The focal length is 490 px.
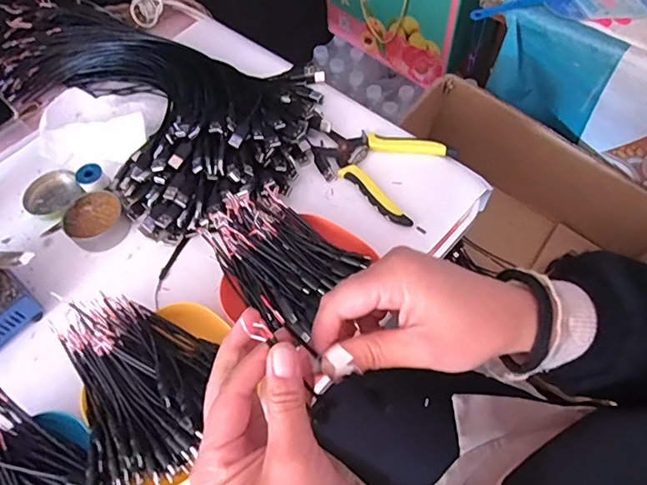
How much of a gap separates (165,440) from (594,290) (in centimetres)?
32.3

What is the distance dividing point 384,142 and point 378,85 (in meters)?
0.509

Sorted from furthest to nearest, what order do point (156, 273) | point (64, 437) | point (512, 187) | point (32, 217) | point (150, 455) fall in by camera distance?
point (512, 187), point (32, 217), point (156, 273), point (64, 437), point (150, 455)

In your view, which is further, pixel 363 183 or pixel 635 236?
pixel 635 236

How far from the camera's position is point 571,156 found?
0.720 metres

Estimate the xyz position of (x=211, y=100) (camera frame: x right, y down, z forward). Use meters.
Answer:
(-0.131, -0.167, 0.569)

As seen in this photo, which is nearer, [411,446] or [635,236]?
[411,446]

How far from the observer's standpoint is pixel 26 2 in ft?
2.044

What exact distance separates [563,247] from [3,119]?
854 millimetres

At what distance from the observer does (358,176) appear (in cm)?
53.4

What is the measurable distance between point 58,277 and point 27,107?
0.934ft

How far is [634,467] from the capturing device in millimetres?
250

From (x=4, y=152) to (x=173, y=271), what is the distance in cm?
30.0

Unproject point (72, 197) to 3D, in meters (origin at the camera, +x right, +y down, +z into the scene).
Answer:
(-0.300, -0.053, 0.578)

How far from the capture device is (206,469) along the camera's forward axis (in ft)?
0.783

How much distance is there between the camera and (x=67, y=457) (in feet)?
1.281

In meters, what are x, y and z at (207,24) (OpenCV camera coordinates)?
(-0.168, -0.314, 0.699)

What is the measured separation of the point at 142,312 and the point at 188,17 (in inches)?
19.35

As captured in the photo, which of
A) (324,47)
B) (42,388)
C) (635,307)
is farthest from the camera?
(324,47)

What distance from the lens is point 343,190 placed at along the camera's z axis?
53.6 centimetres

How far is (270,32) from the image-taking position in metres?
1.041

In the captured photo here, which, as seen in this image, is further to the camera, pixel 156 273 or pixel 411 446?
pixel 156 273

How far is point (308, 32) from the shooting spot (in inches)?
41.66
